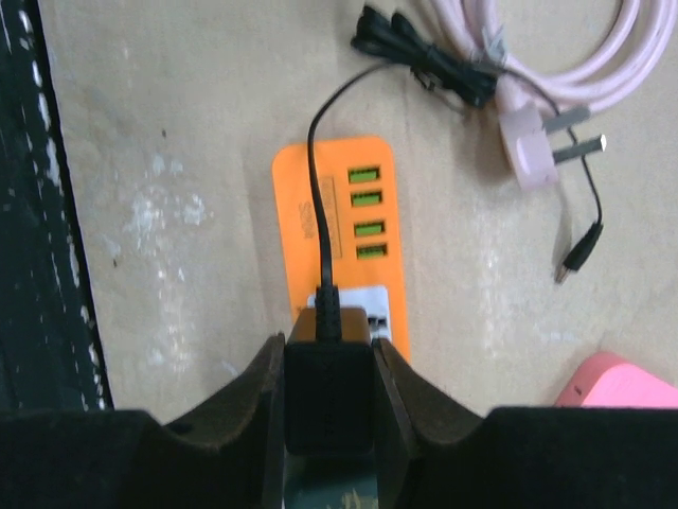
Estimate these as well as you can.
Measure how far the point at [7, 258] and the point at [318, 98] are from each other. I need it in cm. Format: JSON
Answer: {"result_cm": 15.7}
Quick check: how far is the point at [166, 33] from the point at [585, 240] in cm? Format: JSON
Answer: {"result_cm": 21.3}
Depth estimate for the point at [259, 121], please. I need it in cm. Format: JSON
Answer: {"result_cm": 20.6}
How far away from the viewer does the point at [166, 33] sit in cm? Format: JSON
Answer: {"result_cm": 19.6}
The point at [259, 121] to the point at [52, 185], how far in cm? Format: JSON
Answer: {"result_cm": 9.5}
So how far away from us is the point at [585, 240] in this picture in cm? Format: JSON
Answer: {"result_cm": 22.1}
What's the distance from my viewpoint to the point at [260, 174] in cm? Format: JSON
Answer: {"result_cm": 21.0}
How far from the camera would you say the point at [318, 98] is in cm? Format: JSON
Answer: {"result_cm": 20.6}
